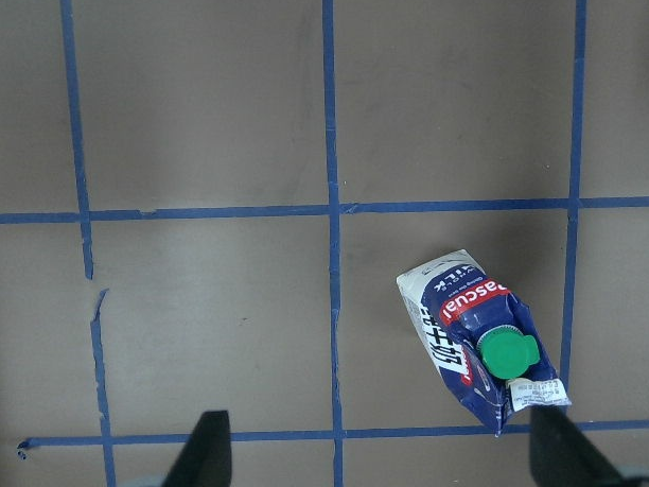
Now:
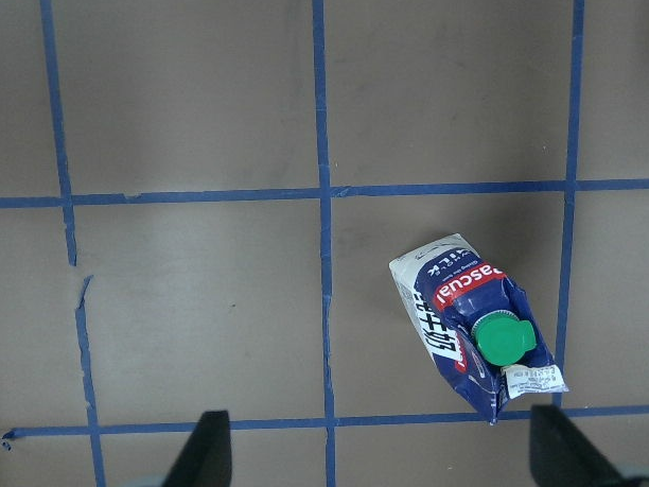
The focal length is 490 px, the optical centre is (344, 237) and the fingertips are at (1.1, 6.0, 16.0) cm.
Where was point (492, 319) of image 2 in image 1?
[497, 334]
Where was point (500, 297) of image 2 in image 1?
[504, 313]
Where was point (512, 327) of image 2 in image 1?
[516, 342]
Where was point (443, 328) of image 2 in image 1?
[449, 342]
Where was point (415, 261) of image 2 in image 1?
[421, 276]
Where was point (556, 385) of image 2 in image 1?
[559, 398]
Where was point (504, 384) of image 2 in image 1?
[508, 397]
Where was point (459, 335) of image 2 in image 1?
[465, 349]
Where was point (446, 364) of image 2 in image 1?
[453, 377]
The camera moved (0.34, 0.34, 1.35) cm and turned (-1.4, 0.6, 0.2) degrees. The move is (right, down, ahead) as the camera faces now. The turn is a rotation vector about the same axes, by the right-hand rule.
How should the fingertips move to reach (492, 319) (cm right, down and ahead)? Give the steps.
Same point in image 1: (497, 334)
Lens distortion: small
With the camera's turn undone = (497, 334) rotated by (1.4, -0.6, -0.2) degrees = (491, 321)
Parallax in y = 321 - 319 = 2 px, too small to triangulate
Depth ≈ 30.5 cm
Right of the camera = (x - centre x) · depth / focal length = (492 - 344) · 30.5 / 490 = 9.2 cm
Down from the camera = (y - centre y) · depth / focal length = (319 - 237) · 30.5 / 490 = 5.1 cm
From the fingertips = (right, down, depth) - fingertips = (9.2, 5.1, 30.5) - (1.1, 6.0, 16.0) = (8.1, -0.9, 14.5) cm
Between the fingers? no
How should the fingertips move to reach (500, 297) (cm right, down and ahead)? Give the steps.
Same point in image 1: (504, 313)
Lens distortion: small
With the camera's turn undone = (504, 313) rotated by (1.4, -0.6, -0.2) degrees = (498, 300)
Parallax in y = 300 - 297 = 3 px, too small to triangulate
Depth ≈ 31.5 cm
Right of the camera = (x - centre x) · depth / focal length = (500 - 344) · 31.5 / 490 = 10.0 cm
Down from the camera = (y - centre y) · depth / focal length = (297 - 237) · 31.5 / 490 = 3.9 cm
From the fingertips = (right, down, depth) - fingertips = (10.0, 3.9, 31.5) - (1.1, 6.0, 16.0) = (8.9, -2.1, 15.5) cm
Between the fingers? no
